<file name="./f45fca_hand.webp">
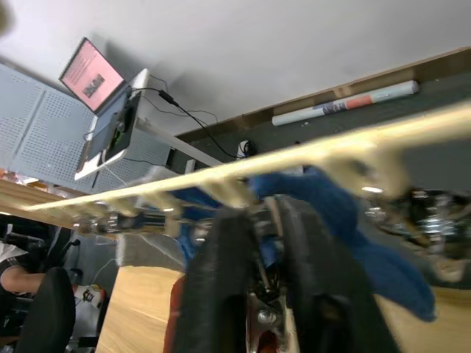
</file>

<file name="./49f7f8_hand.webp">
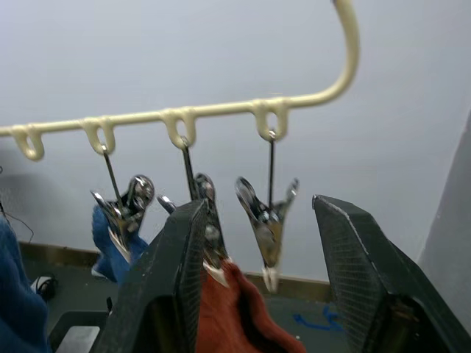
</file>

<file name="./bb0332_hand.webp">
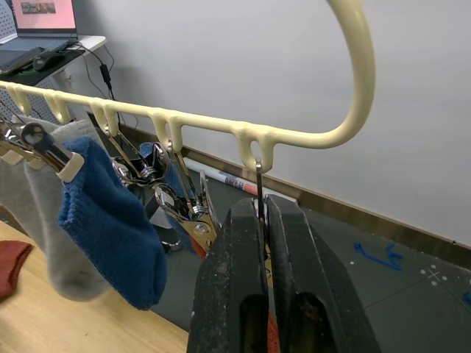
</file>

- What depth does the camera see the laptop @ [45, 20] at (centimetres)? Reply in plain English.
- It's roughly 106.8 cm from the lens.
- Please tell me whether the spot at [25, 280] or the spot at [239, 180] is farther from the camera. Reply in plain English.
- The spot at [239, 180] is further away.
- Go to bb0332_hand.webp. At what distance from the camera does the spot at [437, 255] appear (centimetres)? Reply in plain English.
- Its depth is about 103.4 cm.
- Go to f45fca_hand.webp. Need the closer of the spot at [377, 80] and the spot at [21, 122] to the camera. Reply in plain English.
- The spot at [377, 80] sits closer.
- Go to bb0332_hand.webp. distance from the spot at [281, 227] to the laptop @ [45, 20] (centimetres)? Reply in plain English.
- It comes to 137.3 cm.
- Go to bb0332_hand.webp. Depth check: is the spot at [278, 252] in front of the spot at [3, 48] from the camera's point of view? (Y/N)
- Y
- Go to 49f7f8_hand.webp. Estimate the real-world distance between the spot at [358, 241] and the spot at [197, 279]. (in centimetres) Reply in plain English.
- It comes to 4.5 cm.
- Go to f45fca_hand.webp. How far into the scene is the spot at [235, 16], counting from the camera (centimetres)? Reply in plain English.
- About 89.8 cm from the camera.
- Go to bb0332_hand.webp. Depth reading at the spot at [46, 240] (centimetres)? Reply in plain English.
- Roughly 25.8 cm from the viewpoint.
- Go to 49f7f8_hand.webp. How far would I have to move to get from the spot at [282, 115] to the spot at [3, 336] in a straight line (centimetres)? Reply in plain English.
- Straight line: 27.3 cm.
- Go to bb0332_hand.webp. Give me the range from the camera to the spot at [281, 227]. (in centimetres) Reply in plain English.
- 7.6 cm or so.
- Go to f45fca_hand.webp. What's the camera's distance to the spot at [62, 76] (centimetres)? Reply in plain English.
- It's roughly 125.1 cm from the lens.
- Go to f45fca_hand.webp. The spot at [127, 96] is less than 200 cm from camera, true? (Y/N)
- Y
